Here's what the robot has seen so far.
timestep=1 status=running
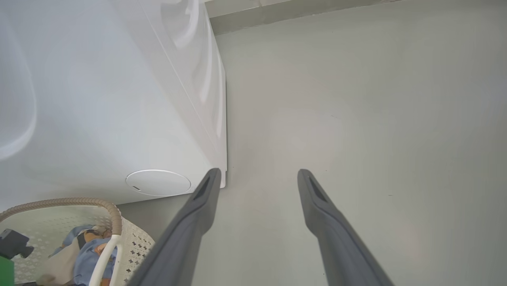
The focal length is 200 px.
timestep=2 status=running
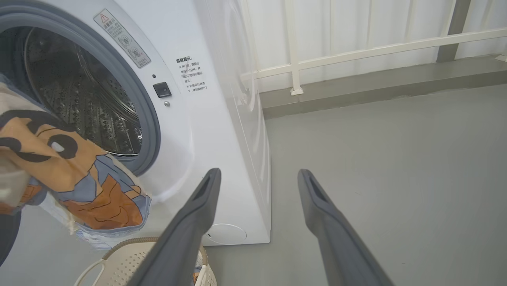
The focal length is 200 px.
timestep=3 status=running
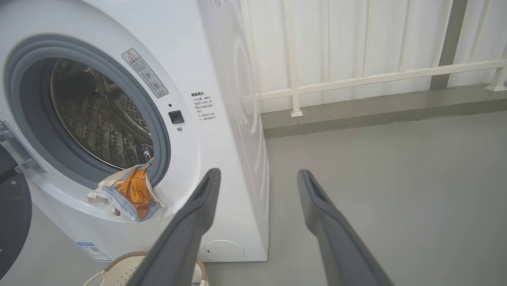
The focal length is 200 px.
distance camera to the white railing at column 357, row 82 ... 0.99 m.
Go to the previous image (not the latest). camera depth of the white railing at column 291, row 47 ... 0.91 m.
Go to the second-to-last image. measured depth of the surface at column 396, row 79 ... 0.94 m.
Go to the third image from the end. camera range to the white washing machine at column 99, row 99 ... 0.19 m.
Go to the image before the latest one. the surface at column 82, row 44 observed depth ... 0.26 m.
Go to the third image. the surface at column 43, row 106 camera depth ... 0.41 m.
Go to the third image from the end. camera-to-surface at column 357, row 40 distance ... 0.60 m.
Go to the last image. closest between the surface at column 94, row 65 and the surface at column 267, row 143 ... The surface at column 94, row 65.
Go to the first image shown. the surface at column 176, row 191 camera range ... 0.38 m.
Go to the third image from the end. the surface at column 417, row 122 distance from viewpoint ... 0.40 m.
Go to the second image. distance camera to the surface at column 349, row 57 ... 0.93 m.
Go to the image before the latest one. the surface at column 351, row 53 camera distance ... 0.92 m.
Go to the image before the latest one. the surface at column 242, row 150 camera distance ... 0.34 m.
